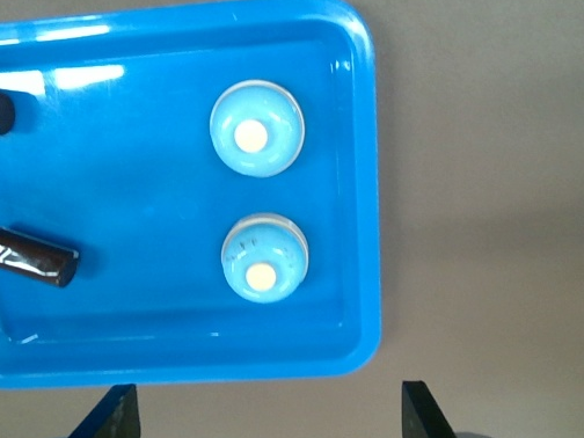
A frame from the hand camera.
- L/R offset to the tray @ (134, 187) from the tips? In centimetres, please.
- I'd say 10.9 centimetres left.
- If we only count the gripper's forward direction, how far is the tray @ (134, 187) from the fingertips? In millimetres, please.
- Roughly 176 millimetres ahead of the tips.
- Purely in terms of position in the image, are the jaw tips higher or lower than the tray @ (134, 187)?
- In the image, the jaw tips appear lower than the tray @ (134, 187).
